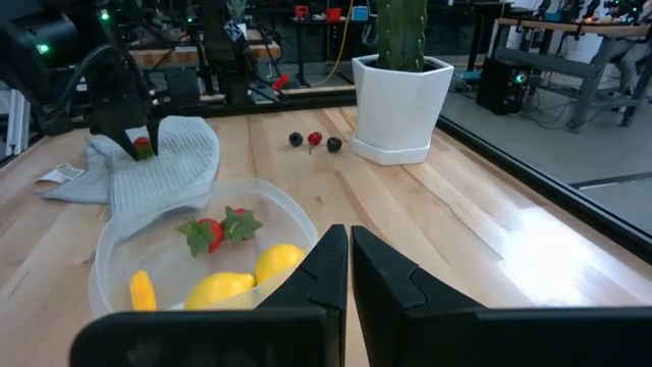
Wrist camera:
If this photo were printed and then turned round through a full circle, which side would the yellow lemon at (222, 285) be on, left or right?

left

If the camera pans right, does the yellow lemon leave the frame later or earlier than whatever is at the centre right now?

earlier

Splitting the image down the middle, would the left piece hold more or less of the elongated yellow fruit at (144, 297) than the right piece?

more

